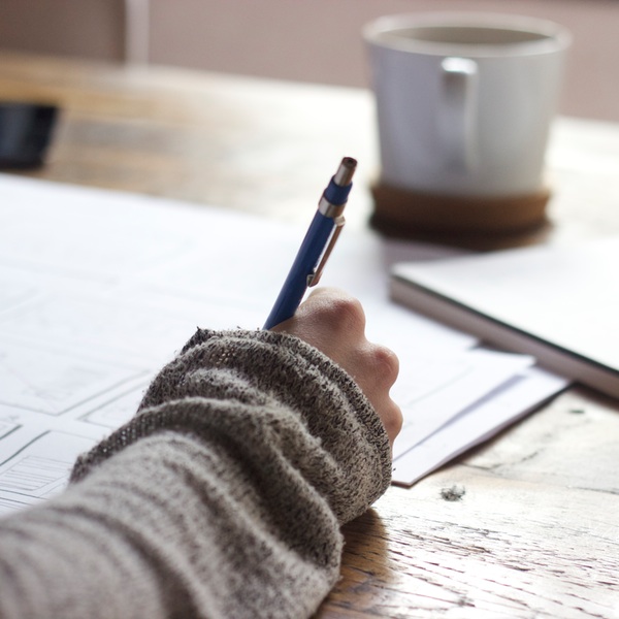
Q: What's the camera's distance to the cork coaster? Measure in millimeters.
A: approximately 742 millimetres
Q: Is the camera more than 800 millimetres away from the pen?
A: no
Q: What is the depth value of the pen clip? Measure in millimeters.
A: approximately 499 millimetres
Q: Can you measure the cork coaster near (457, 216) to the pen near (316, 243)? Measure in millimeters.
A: approximately 258 millimetres
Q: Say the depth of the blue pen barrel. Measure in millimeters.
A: approximately 497 millimetres
